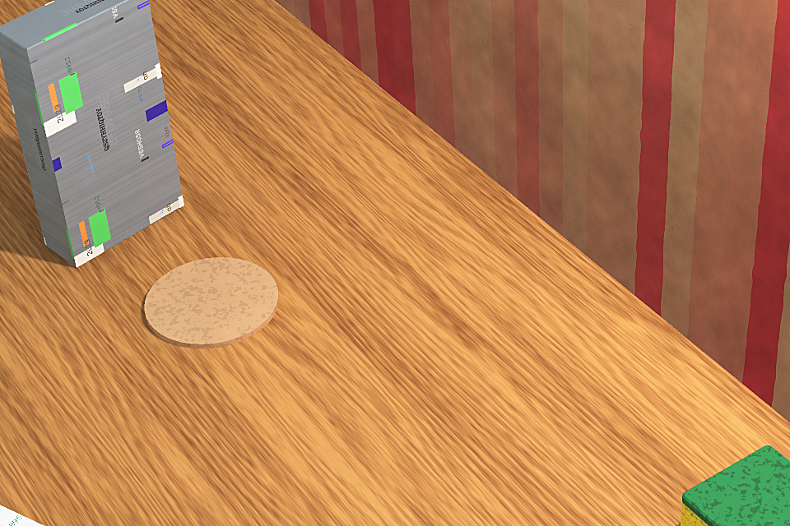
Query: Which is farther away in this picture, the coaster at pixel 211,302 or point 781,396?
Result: point 781,396
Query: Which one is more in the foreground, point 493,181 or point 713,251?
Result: point 493,181
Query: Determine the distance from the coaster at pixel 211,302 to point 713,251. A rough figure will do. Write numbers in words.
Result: fifty-one centimetres
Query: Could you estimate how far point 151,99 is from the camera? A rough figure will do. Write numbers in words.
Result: one hundred sixteen centimetres
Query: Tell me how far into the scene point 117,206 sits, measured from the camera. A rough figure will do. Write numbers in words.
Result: one hundred eighteen centimetres
